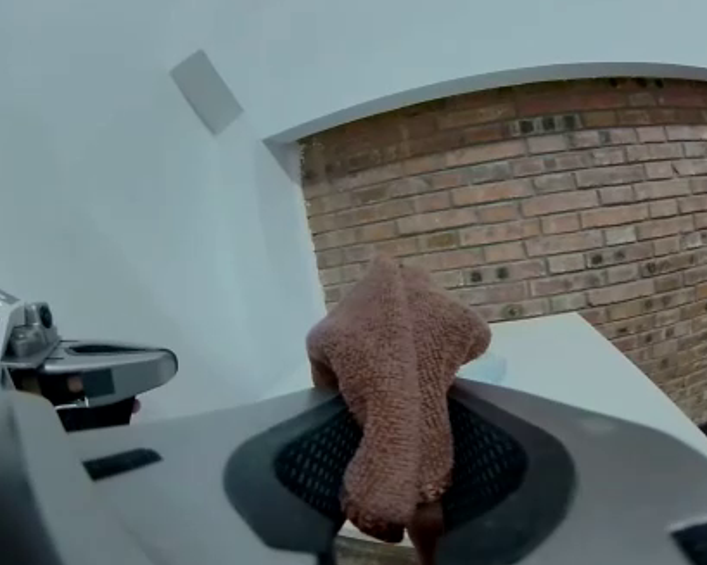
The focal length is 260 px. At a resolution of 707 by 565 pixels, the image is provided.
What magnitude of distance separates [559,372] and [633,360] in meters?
0.51

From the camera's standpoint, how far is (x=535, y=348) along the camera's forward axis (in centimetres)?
53.6

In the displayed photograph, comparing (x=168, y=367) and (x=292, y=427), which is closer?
(x=292, y=427)

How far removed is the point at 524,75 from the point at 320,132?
65.9 centimetres

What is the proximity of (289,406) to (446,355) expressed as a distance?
0.191 feet

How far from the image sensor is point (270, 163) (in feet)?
2.56

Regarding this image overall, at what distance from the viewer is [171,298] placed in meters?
0.65

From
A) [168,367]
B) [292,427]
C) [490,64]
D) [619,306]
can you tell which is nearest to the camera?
[292,427]

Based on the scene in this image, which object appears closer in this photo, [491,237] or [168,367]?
[168,367]

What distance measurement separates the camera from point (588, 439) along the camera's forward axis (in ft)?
0.16

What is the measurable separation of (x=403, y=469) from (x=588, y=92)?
3.223ft

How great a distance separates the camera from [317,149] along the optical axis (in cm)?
83.5

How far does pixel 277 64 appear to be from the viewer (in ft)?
2.19

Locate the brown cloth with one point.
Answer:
[398, 374]

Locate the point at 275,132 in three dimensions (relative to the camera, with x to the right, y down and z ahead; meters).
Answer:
(-0.248, -0.445, 0.715)

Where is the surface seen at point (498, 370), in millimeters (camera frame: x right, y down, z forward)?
(260, 169, 425)

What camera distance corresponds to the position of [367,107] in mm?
634

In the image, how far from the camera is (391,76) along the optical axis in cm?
55.3
